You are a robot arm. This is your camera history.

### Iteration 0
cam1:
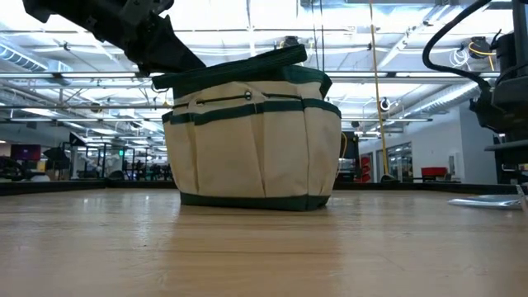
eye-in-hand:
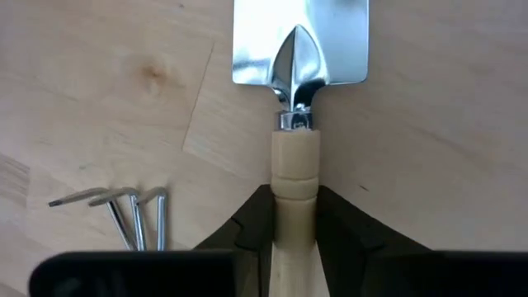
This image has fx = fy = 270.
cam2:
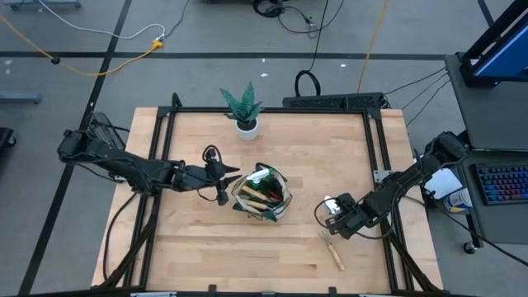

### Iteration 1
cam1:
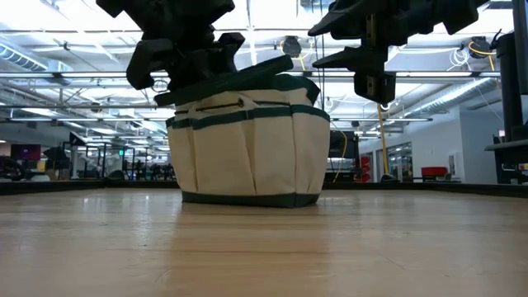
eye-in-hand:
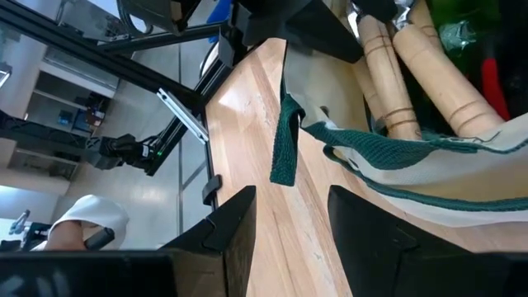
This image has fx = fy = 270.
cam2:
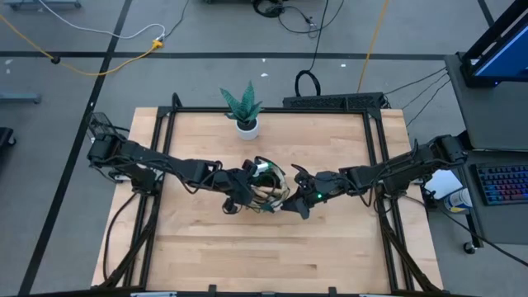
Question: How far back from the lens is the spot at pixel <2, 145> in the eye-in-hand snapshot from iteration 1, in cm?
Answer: about 426.4cm

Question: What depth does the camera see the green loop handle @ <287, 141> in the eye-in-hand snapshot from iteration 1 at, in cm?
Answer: about 14.6cm

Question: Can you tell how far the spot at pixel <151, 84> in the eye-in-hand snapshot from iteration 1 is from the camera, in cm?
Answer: about 54.8cm

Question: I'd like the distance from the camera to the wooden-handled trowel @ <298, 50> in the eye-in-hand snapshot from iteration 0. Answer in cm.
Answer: about 9.5cm

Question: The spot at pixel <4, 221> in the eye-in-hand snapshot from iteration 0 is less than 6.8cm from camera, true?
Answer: no

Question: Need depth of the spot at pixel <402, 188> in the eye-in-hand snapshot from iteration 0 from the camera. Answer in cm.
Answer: about 10.6cm

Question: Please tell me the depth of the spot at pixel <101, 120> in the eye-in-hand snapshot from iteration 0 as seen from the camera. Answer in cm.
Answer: about 12.3cm

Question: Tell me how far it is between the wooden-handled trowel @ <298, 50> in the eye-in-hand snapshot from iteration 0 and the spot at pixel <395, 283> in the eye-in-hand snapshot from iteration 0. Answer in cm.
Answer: about 7.7cm

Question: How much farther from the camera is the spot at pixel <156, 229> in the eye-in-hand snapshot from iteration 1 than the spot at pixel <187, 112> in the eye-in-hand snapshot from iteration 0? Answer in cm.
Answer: 259.8cm

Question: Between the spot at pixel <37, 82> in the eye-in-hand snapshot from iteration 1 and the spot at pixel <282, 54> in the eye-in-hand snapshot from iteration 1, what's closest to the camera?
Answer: the spot at pixel <282, 54> in the eye-in-hand snapshot from iteration 1

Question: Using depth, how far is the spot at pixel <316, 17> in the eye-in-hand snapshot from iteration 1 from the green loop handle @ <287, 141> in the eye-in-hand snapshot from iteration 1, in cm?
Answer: about 9.3cm

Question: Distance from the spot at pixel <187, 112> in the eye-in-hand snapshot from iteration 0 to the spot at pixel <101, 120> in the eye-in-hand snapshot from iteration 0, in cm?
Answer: about 4.4cm

